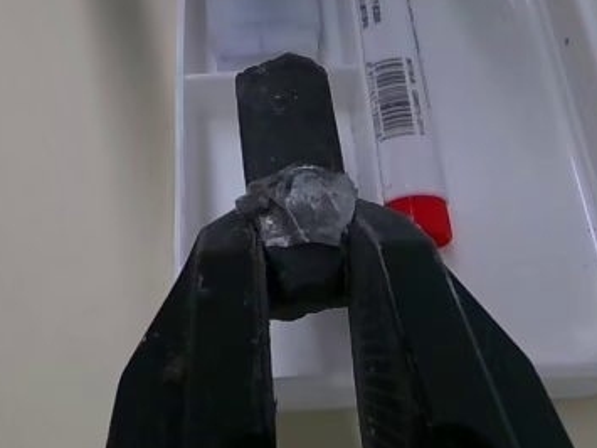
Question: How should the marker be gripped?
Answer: Gently, across its barrel

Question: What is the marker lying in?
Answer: A white tray

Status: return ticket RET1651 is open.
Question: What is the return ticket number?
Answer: The return ticket number is RET1651.

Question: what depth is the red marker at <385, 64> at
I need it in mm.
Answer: I'd say 149mm.

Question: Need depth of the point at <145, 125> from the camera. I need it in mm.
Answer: Roughly 155mm.

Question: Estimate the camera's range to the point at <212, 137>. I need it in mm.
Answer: Approximately 152mm.

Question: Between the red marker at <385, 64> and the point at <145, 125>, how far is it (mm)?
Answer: Best guess: 58mm.

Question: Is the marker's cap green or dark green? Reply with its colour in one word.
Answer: Red

